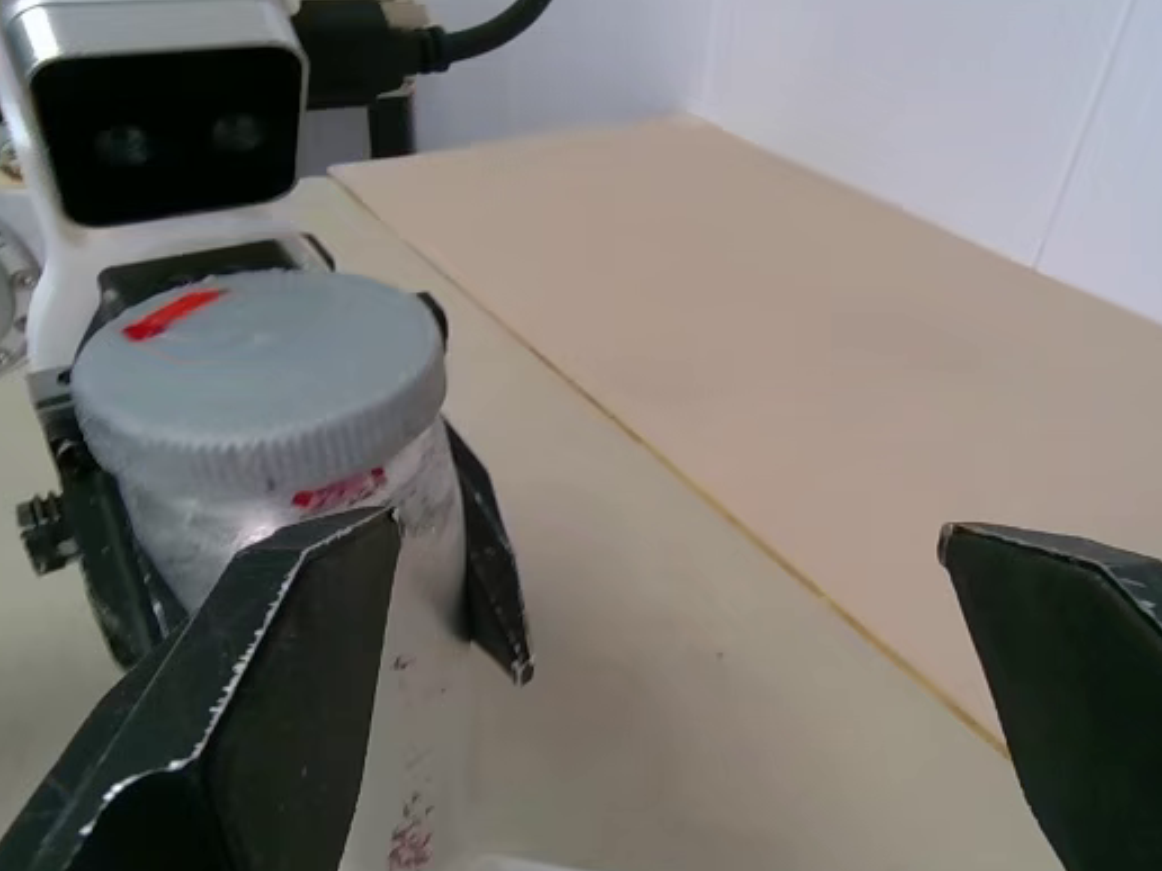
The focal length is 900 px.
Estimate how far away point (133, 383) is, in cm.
11.7
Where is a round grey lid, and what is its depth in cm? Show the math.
Position in the image: (251, 385)
Edge pixels: (73, 384), (444, 384)
Apparent size = 444 - 73 = 371 px
True size ~ 4.9 cm
Distance from the camera = focal length * true size / apparent size = 900 * 4.9 / 371 = 11.9 cm
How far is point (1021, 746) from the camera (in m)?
0.088
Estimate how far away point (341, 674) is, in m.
0.081
